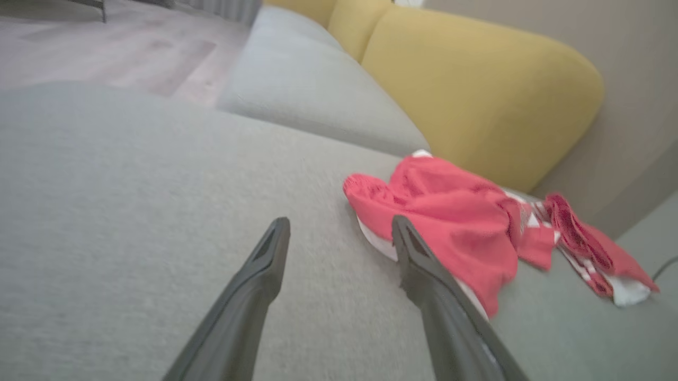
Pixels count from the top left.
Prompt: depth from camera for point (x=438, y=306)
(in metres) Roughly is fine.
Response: 0.07

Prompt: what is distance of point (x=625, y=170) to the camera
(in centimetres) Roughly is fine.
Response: 60

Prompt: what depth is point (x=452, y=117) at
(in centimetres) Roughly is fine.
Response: 73

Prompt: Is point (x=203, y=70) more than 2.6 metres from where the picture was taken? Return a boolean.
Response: False

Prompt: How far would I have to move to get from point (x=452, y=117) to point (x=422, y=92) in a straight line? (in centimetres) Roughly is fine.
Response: 21

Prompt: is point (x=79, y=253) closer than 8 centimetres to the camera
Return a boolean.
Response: False

